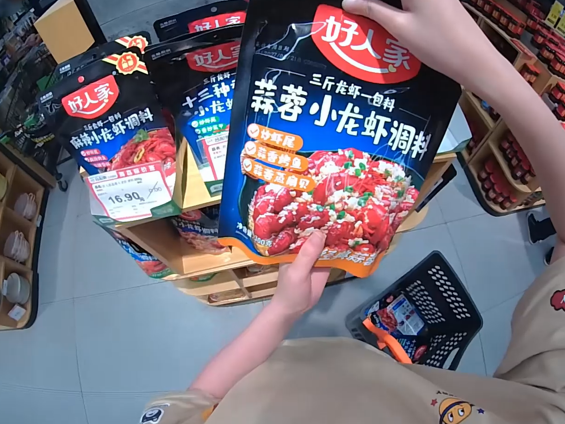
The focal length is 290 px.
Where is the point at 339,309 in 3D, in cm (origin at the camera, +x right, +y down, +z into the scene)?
(30.3, 50.3, 140.1)

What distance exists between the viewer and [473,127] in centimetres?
156.4

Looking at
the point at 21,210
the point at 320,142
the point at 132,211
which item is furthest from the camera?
the point at 21,210

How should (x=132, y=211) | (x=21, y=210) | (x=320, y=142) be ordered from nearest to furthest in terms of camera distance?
(x=320, y=142) < (x=132, y=211) < (x=21, y=210)

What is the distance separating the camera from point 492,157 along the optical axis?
5.062 feet

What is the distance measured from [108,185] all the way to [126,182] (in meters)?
0.038

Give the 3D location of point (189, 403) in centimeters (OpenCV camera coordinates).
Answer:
(-11.6, 24.0, 28.4)

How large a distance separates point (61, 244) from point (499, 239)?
327.4 cm

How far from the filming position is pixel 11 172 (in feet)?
4.689

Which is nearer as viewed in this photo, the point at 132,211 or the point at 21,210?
the point at 132,211

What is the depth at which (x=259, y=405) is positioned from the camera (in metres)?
0.223

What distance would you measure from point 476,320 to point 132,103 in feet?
4.287

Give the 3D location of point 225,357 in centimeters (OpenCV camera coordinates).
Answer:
(-7.0, 17.9, 31.5)

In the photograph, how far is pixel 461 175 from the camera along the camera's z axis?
1.856 meters

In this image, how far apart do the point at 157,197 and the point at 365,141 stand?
35.2 cm

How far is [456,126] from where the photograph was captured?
0.515 meters

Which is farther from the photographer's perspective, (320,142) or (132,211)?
(132,211)

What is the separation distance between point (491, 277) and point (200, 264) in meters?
2.014

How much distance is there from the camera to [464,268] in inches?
64.70

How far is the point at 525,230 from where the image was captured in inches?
65.60

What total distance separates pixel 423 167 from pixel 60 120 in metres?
0.491

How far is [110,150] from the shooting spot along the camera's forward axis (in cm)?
38.6
